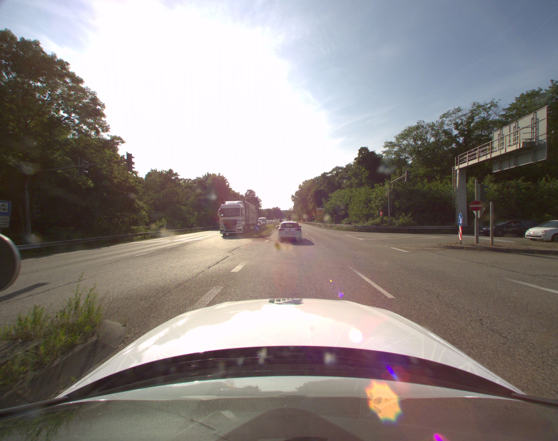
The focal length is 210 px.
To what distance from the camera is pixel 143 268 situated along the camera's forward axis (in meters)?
7.05

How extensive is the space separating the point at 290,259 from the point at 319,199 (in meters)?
64.4

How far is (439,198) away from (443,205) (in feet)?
3.53

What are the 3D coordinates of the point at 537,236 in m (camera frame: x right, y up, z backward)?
(17.89, -1.19, -14.70)

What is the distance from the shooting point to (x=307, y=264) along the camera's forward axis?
23.3ft

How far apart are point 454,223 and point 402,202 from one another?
18.3 ft

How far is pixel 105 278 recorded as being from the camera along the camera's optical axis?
5.96 m

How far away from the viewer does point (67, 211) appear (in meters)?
19.6

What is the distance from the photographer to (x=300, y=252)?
9.91 m

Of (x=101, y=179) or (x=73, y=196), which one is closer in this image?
(x=73, y=196)

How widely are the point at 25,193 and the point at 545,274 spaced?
29.9 metres

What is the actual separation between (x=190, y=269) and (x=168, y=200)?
1620 inches

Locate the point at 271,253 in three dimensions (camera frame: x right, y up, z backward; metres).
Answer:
(-0.52, -1.56, -9.61)

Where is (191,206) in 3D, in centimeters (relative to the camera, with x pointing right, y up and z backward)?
(-2285, 305, -5195)

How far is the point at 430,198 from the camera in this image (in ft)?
89.0

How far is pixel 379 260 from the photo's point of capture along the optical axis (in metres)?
7.68

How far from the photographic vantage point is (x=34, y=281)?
590cm

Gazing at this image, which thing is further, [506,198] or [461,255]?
[506,198]

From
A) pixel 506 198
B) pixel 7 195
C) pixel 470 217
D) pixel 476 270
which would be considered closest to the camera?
pixel 476 270

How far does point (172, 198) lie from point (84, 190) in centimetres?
2288

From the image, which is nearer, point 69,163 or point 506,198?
point 69,163

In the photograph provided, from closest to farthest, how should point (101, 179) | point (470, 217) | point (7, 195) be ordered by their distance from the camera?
point (7, 195) → point (101, 179) → point (470, 217)

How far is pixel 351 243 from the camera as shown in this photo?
44.0ft
